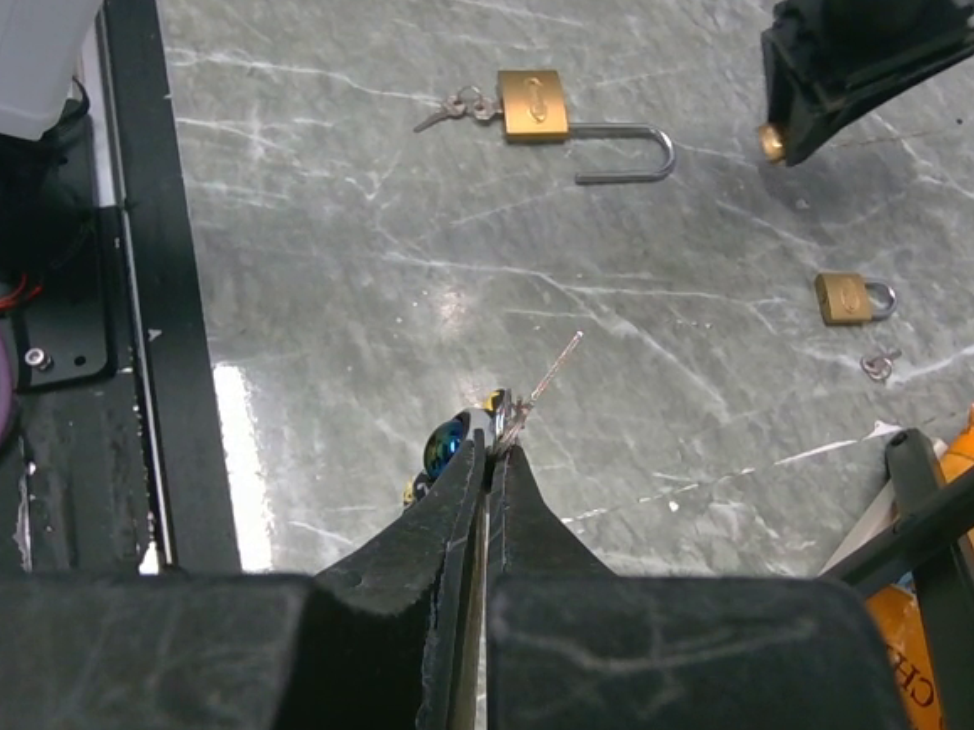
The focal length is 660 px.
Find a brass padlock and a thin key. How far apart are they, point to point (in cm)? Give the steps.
Brass padlock: at (845, 301), depth ~ 46.1 cm
Thin key: at (453, 108), depth ~ 48.2 cm
Gap across the image ~ 31.2 cm
Depth gap = 48.2 - 46.1 = 2.1 cm
Distance = sqrt(gap across the image**2 + depth gap**2) = sqrt(31.2**2 + 2.1**2) = 31.3 cm
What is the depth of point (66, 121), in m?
0.43
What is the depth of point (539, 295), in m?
0.45
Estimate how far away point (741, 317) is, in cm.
45.9
